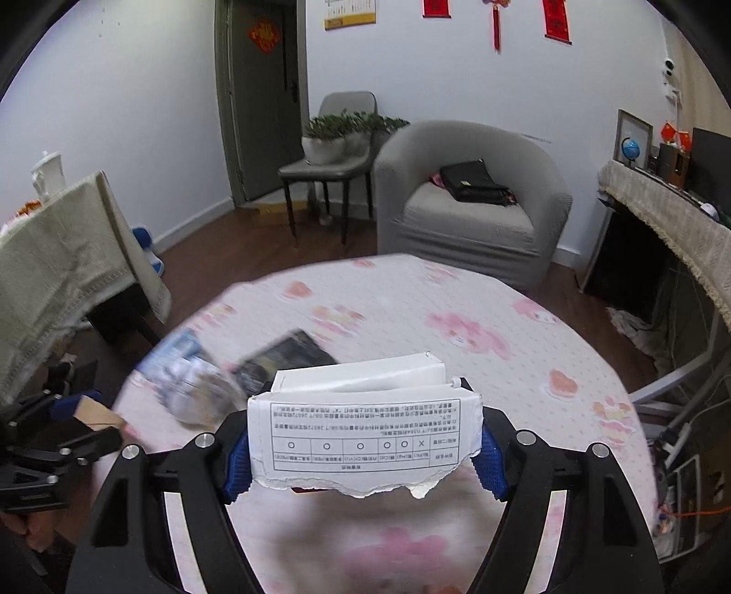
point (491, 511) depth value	12.7 cm
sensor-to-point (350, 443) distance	7.4 cm
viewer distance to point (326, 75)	121.3 cm
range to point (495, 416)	8.3 cm
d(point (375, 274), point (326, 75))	161.5 cm
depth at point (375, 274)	32.1 cm
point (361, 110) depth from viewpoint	122.0 cm
